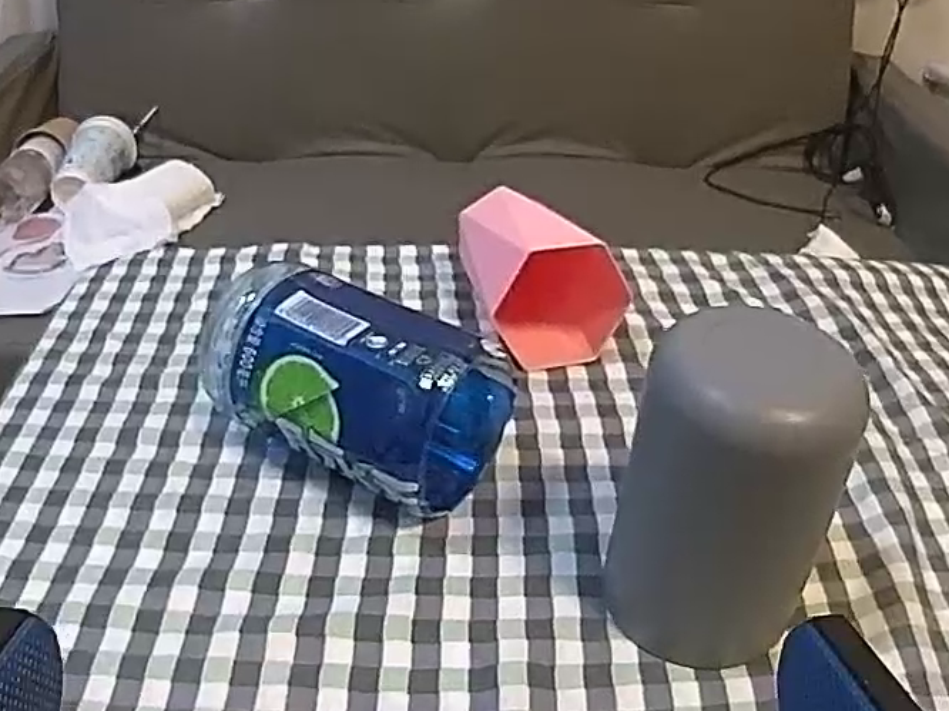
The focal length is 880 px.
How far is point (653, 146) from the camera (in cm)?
117.8
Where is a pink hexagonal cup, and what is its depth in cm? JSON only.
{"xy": [549, 285], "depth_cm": 40.8}
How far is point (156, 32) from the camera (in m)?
1.119
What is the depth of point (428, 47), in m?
1.129
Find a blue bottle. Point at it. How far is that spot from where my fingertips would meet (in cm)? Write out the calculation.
Where the fingertips would meet: pixel (418, 600), depth ~ 13.1 cm
Blue bottle: pixel (375, 388), depth ~ 30.1 cm
Forward = object depth - fingertip depth = 30.1 - 13.1 = 17.0 cm
Right of the fingertips ~ -1.5 cm
Down from the fingertips ~ -2.9 cm
Distance = sqrt(forward**2 + right**2 + down**2) = sqrt(17.0**2 + (-1.5)**2 + (-2.9)**2) = 17.3 cm
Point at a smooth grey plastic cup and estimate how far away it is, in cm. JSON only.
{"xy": [754, 406], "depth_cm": 22.2}
